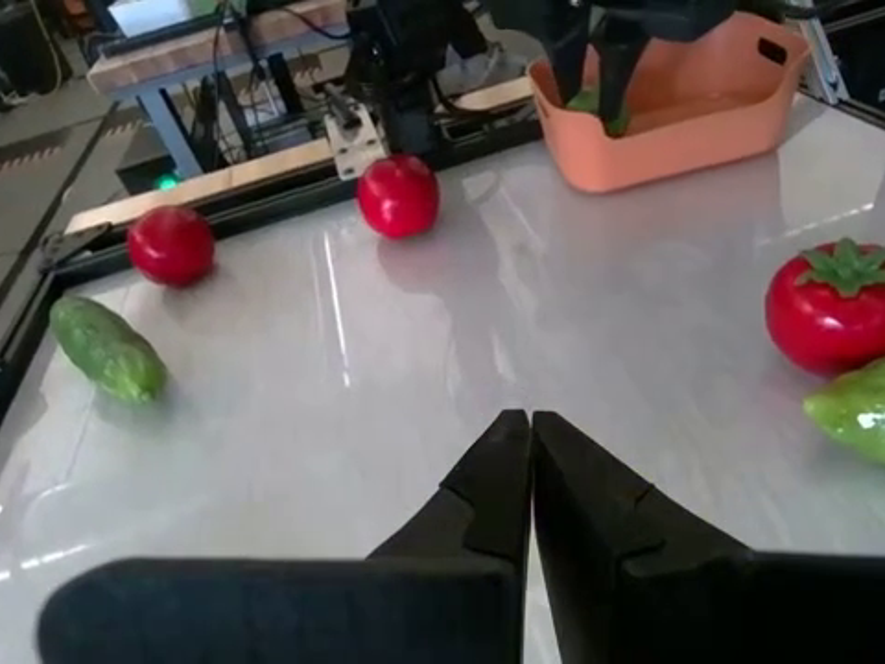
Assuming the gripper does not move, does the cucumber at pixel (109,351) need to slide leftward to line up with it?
no
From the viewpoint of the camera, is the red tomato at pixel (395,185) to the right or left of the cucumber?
right
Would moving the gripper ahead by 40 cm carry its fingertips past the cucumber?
yes
